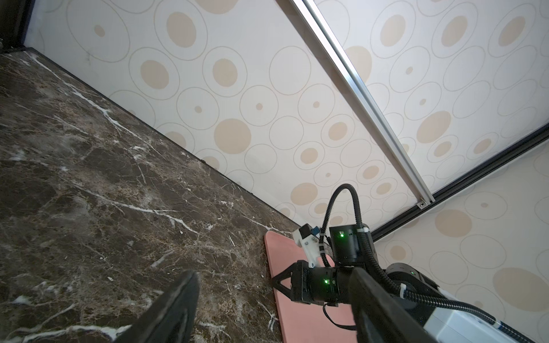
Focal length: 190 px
The rail seen at 350,80 vs point 369,226: is the first one nearer the camera? (yes/no) -> yes
what depth is point 165,221 at
Roughly is fine. Tell me briefly. -> Approximately 14 inches.
Give the depth of point 182,229 relative to the camera. Roughly is fine. Tell me briefly. -> It's roughly 14 inches from the lens.
